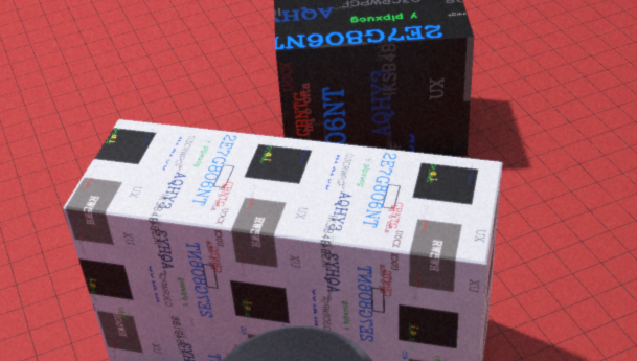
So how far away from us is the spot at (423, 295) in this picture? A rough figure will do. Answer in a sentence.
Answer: From the viewpoint of this photo, the spot at (423, 295) is 392 millimeters away.
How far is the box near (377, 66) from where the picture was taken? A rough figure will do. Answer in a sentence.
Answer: By my estimate, the box near (377, 66) is 528 millimeters from the camera.
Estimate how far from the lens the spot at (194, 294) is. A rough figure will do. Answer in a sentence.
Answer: The picture puts the spot at (194, 294) at a depth of 425 millimeters.
